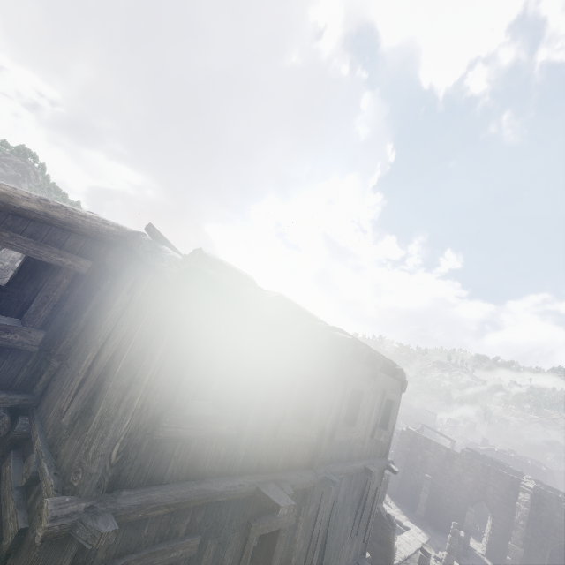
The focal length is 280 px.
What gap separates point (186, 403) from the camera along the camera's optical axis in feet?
11.9

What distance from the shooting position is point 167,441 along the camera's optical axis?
3.51 meters

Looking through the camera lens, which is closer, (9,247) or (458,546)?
(9,247)

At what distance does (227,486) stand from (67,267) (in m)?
4.11

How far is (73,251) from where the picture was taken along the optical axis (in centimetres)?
452

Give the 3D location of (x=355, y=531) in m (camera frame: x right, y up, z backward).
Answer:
(2.06, -7.06, -8.00)

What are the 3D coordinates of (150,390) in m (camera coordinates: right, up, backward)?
(-1.53, -1.26, -3.28)

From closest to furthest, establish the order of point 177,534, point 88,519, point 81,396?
point 88,519
point 81,396
point 177,534

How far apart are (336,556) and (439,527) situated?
92.2 ft

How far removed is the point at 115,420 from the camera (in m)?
3.02

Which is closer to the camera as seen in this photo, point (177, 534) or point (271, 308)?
point (271, 308)

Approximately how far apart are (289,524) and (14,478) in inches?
178

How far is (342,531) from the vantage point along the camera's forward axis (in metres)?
7.28

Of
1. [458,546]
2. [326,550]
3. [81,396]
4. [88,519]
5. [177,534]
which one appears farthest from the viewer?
[458,546]

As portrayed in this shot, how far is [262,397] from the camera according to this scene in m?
4.75

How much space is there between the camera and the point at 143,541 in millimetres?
3369

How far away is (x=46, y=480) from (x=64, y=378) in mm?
1448

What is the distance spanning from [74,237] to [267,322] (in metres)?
3.36

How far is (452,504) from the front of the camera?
1040 inches

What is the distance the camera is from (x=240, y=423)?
4.41 m

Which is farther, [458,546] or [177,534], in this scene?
[458,546]

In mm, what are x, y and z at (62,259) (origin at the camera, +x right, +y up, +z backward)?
(-3387, 346, -4344)

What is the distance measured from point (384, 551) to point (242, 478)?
1321 centimetres
